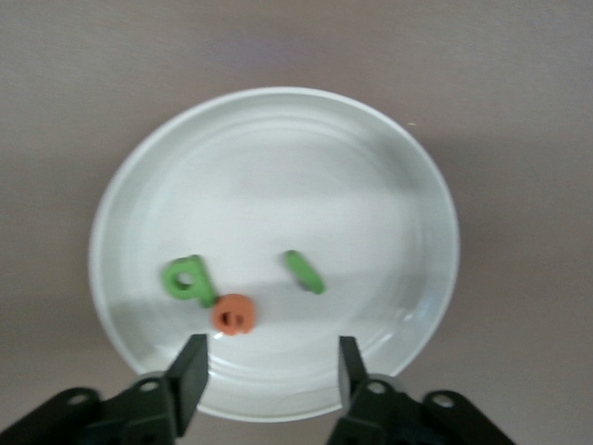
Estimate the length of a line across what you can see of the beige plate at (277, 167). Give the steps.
True size ≈ 19.6 cm
Edges: (114, 345), (432, 161)
Size in pixels = sqrt((432 - 114)^2 + (345 - 161)^2) = 367 px
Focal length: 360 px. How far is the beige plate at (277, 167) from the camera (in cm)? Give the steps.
Distance = focal length * true size / size in pixels = 360 * 19.6 / 367 = 19.2 cm
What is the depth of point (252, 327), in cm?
21.9
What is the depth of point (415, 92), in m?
0.20
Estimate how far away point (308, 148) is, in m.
0.20
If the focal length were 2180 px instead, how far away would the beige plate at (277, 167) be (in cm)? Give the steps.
Distance = focal length * true size / size in pixels = 2180 * 19.6 / 367 = 116.4 cm
